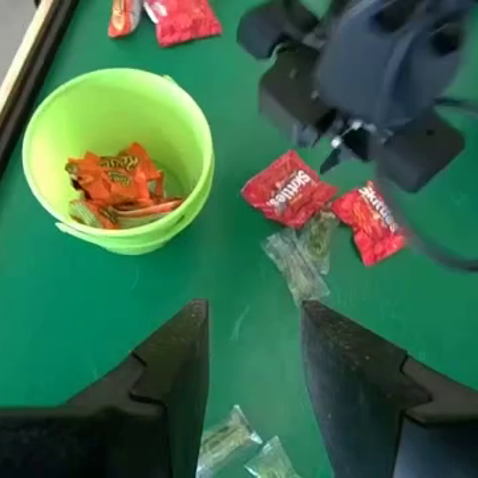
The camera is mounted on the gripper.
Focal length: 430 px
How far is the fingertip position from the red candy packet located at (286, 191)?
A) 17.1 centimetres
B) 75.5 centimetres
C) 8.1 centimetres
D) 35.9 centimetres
D
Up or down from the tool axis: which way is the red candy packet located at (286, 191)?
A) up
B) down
B
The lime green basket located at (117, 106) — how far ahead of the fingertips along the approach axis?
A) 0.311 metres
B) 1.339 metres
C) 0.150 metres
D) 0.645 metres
A
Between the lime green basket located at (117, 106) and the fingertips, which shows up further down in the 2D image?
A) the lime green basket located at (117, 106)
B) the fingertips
B
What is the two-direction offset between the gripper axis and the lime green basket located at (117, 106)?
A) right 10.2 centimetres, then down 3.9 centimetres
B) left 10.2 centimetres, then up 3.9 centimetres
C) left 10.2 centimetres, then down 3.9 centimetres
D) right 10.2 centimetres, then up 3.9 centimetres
B
